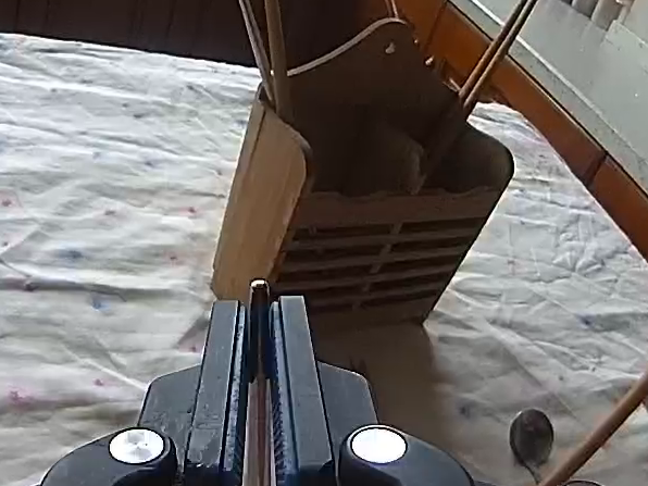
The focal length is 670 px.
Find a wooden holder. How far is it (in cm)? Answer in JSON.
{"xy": [327, 220], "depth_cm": 33.8}
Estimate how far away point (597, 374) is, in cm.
43.0
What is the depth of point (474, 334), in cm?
44.0
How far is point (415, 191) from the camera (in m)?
0.351
